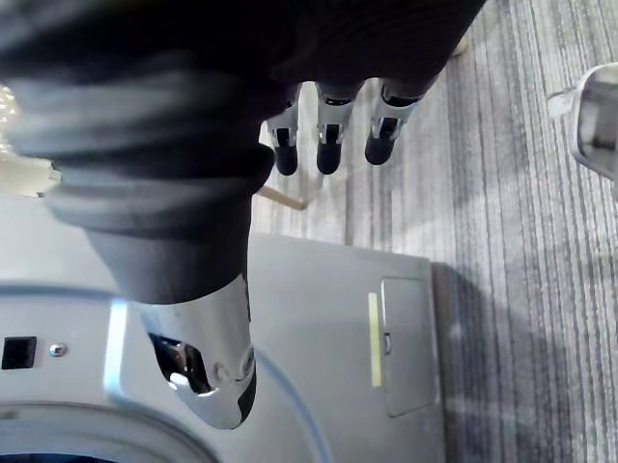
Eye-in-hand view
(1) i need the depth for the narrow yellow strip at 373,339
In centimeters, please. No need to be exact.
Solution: 31
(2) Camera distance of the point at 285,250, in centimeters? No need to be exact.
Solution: 27
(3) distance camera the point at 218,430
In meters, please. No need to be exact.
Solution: 0.20
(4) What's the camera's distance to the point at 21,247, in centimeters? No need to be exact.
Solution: 17
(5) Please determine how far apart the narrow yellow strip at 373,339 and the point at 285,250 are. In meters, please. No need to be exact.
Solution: 0.14
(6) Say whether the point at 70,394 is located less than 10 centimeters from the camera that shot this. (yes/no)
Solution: No.
